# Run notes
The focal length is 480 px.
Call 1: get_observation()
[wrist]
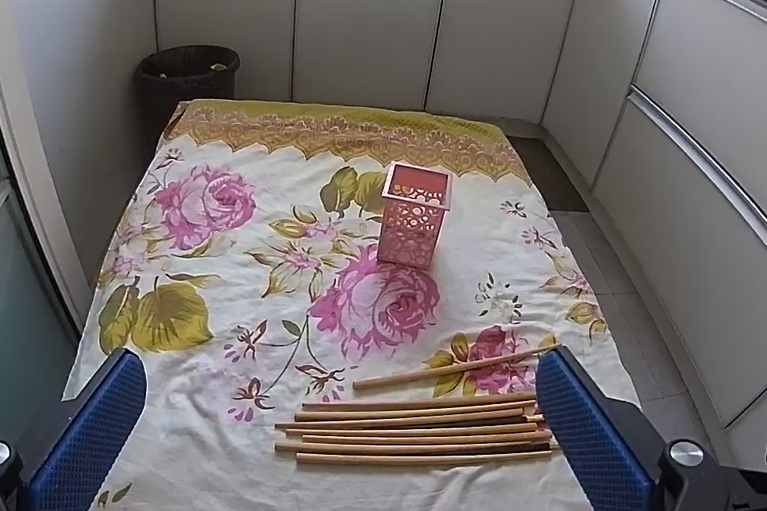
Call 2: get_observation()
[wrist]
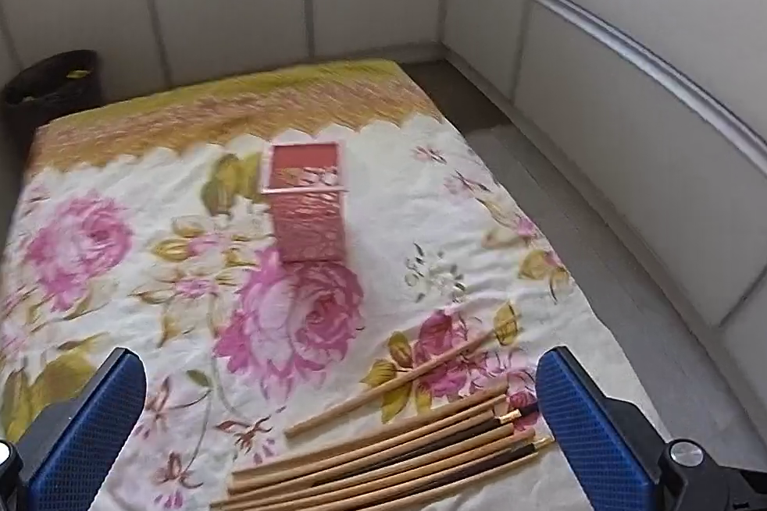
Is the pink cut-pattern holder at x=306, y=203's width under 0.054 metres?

No

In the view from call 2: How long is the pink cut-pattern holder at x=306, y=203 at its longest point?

It measures roughly 0.122 metres.

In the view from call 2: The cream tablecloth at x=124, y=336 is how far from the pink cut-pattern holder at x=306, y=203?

I get 0.222 metres.

